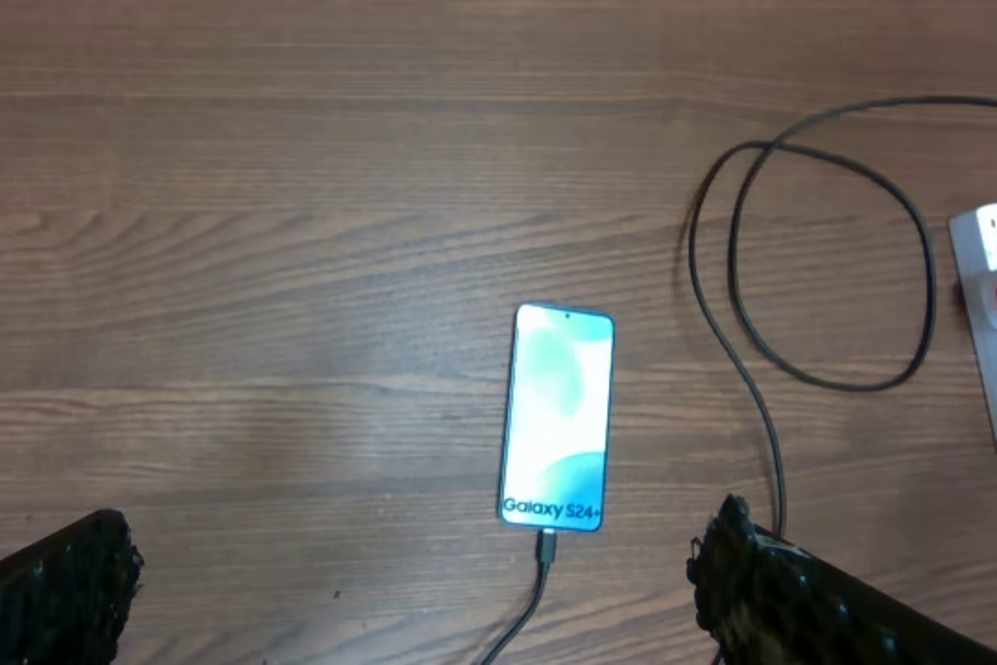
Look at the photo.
How far do I shift left or right to line up with the phone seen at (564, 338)?

10 centimeters to the right

How far is the phone in front of your fingers, counting only the gripper's forward direction?

Approximately 33 centimeters

